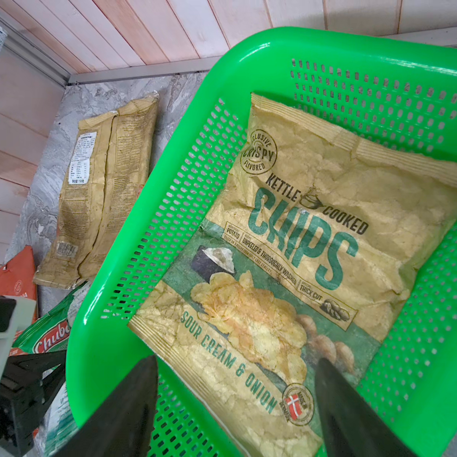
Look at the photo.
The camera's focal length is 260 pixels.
In this image, is the kettle chips bag seen at 319,245 less than 30 centimetres from the tips of the fingers?

Yep

